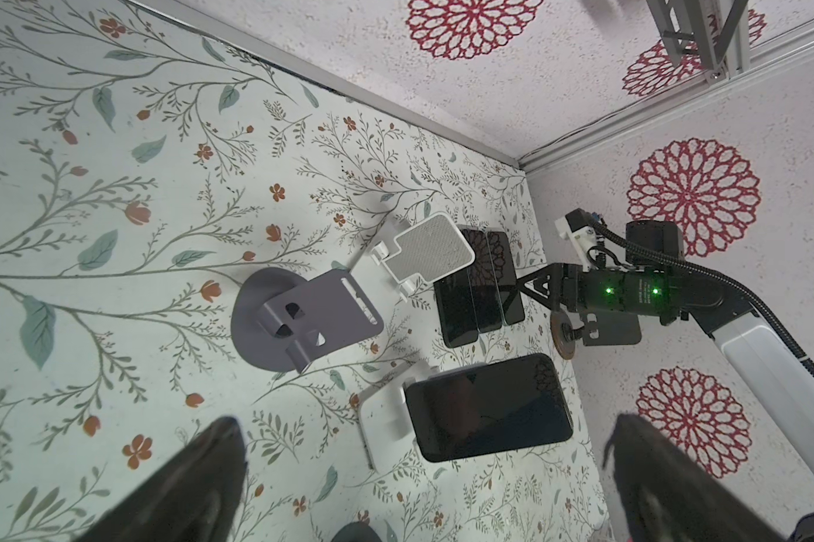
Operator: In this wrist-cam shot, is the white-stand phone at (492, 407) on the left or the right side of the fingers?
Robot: right
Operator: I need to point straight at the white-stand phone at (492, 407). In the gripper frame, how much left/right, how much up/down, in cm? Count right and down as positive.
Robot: (5.6, 21.9)
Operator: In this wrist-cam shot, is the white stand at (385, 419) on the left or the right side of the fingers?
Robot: left
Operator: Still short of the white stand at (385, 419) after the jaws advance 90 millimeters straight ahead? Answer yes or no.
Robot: Yes
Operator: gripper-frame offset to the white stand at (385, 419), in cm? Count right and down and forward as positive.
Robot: (-4.4, 25.9, 20.3)
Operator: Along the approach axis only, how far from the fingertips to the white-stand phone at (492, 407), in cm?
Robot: 18.3
